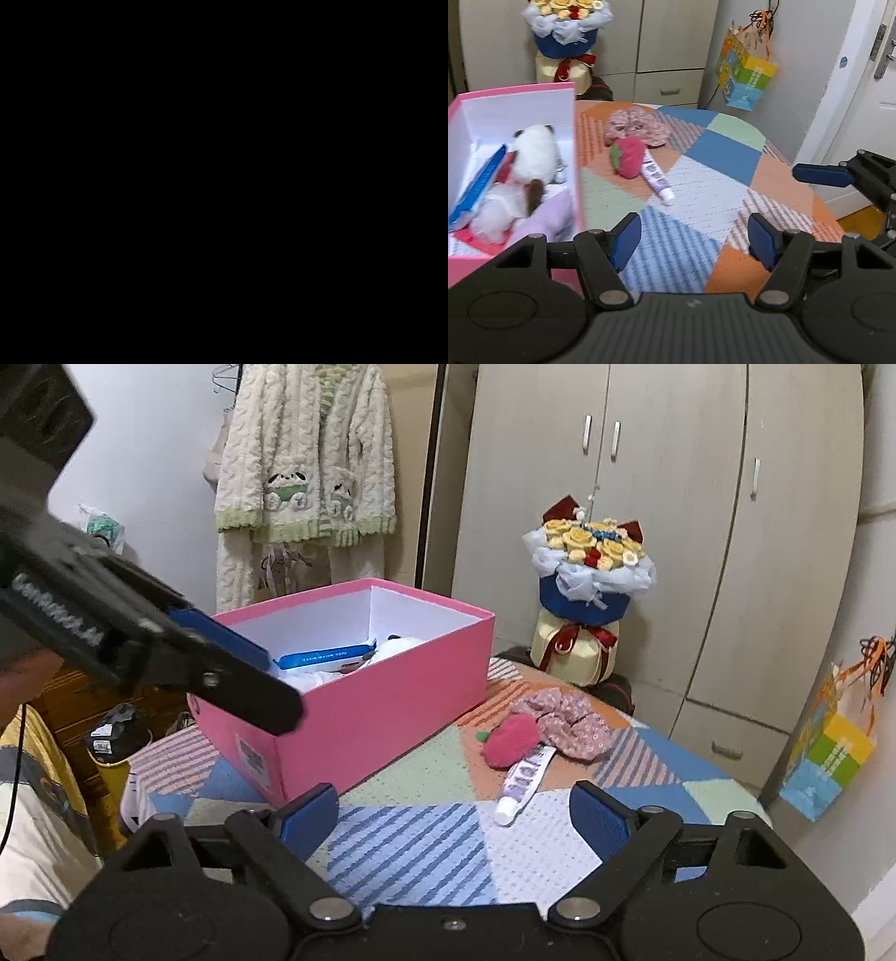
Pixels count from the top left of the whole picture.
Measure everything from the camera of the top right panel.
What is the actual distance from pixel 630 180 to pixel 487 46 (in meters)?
0.817

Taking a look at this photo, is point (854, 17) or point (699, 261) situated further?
point (854, 17)

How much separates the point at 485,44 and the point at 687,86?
92.5 cm

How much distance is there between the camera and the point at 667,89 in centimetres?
121.4

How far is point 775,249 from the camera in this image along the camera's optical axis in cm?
10.5

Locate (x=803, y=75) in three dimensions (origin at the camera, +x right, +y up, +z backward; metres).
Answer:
(0.397, 0.319, -0.716)

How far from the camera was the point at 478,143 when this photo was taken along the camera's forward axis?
0.385 m

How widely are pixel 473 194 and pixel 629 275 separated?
8.29 inches

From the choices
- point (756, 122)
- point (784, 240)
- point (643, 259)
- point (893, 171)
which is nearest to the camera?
point (784, 240)

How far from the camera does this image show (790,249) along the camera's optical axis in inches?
3.41

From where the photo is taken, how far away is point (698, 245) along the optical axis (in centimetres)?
34.6

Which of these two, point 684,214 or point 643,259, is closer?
point 643,259

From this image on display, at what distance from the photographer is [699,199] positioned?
0.401m

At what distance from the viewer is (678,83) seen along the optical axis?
1.218 metres

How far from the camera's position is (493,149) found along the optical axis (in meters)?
0.397

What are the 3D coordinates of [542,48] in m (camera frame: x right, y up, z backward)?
(-0.381, 0.369, -0.651)

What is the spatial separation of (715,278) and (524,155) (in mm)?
282
